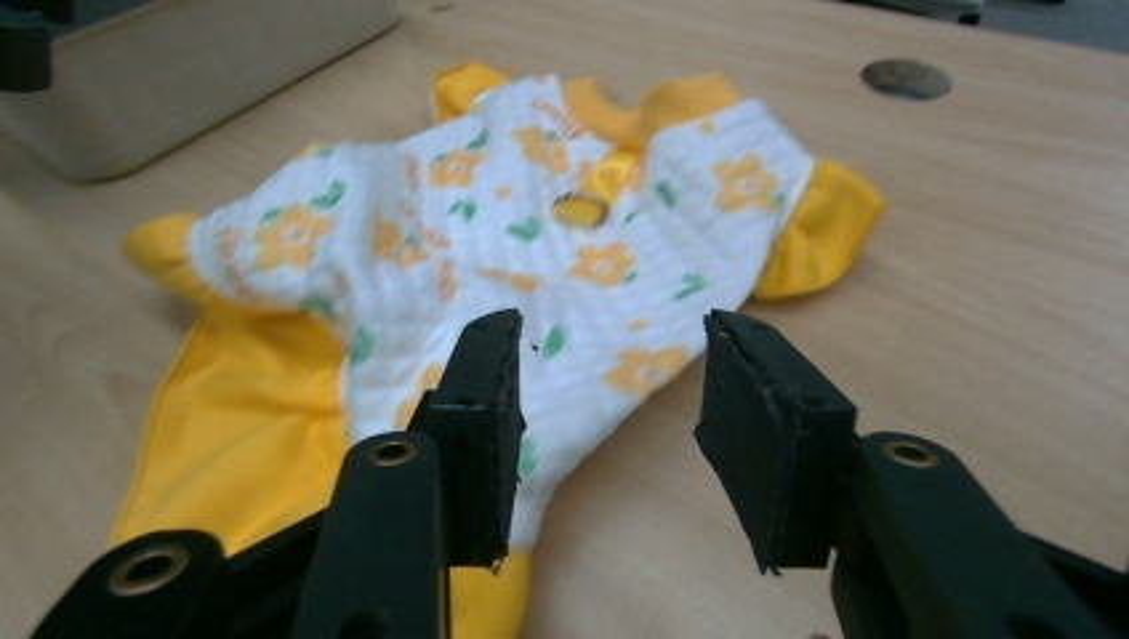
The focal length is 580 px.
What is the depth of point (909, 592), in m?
0.054
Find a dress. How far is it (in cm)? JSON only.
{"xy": [533, 251], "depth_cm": 24.9}
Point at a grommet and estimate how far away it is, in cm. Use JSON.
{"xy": [903, 78], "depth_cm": 34.1}
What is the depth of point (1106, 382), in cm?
20.3
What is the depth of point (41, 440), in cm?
21.7
